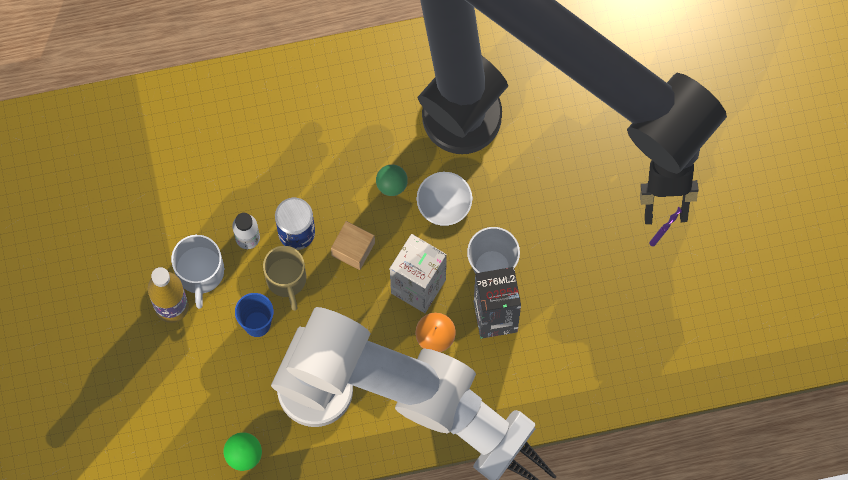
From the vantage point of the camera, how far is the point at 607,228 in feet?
17.597

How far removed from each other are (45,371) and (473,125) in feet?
2.854

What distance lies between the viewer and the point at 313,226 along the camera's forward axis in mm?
5294

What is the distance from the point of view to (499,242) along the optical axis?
17.403 ft

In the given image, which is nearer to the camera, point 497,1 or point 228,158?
point 497,1

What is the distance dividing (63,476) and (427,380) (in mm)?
707

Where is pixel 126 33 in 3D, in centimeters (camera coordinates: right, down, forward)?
(-61.7, -42.9, 624.3)

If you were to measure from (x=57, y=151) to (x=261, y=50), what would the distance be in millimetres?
410

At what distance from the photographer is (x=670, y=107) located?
186.71 inches

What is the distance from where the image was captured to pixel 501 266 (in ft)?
17.529

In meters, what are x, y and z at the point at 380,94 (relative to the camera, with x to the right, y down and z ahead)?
(-0.078, -0.262, 5.425)

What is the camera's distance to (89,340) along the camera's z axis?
209.27 inches

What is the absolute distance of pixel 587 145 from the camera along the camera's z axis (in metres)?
5.401

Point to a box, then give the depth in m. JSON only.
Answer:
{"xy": [497, 302], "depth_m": 5.106}

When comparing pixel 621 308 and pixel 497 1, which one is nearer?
pixel 497 1

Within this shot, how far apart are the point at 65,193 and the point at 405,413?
0.782m

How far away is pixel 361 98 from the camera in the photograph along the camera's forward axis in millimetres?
5423

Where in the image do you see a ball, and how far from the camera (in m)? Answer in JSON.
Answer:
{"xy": [242, 451], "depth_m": 5.199}
